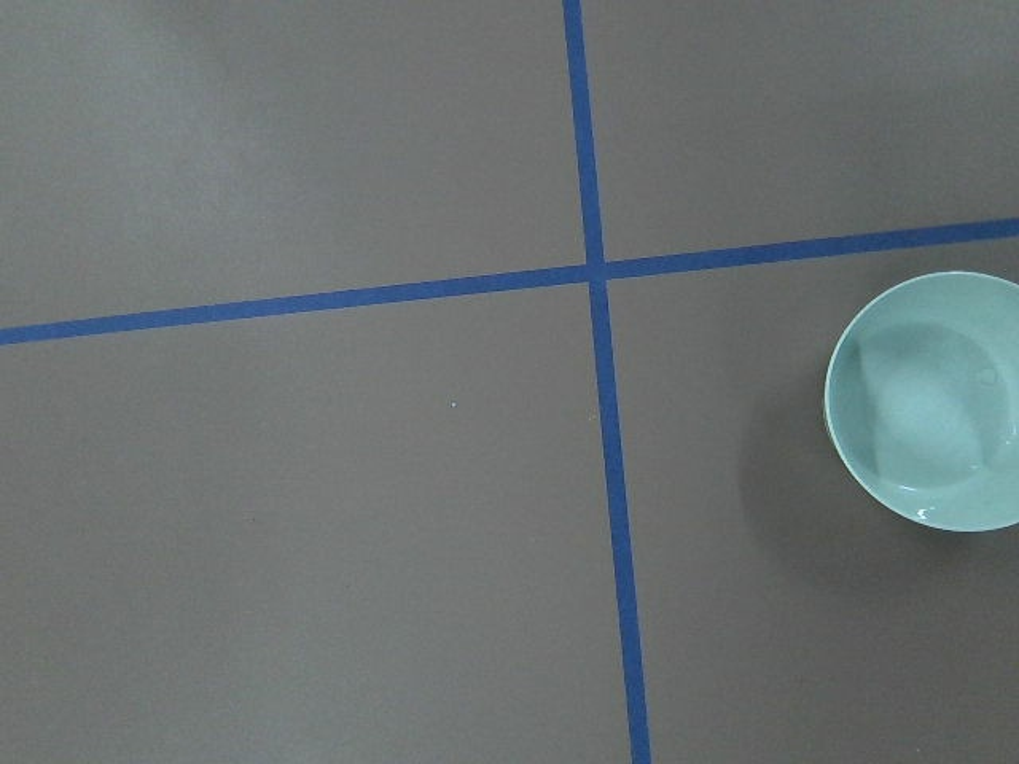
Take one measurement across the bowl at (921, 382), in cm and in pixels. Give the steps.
Real span ≈ 12.3 cm
Edges: (921, 277), (921, 522)
Apparent span = 522 - 277 = 245 px
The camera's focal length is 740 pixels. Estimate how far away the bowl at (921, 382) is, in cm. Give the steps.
Distance from the camera = focal length × real span / apparent span = 740 × 12.3 / 245 = 37.2 cm
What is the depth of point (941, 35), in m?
0.397
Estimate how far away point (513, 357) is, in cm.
41.9
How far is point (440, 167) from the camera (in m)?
0.435
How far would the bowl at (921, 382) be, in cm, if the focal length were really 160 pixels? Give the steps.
Distance from the camera = focal length × real span / apparent span = 160 × 12.3 / 245 = 8.0 cm
